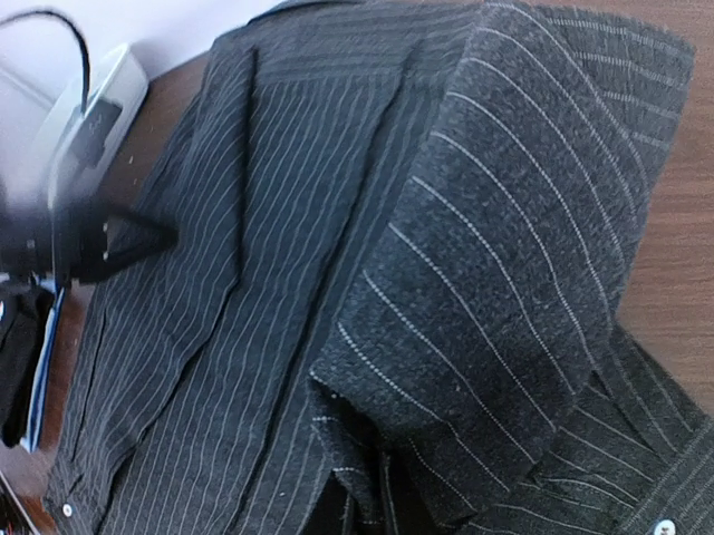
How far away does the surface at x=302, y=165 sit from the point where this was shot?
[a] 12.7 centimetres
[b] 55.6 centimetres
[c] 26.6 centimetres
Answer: [c]
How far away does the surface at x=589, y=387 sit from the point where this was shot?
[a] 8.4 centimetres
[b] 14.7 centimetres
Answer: [b]
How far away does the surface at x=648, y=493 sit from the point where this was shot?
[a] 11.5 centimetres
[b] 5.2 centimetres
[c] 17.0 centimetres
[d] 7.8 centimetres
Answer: [a]
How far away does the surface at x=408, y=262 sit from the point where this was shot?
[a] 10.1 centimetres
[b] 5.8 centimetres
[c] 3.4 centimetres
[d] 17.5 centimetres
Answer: [a]
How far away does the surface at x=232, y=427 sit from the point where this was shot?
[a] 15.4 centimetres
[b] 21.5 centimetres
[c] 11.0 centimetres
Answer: [b]
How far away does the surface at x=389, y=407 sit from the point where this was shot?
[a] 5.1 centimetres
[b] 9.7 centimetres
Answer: [b]
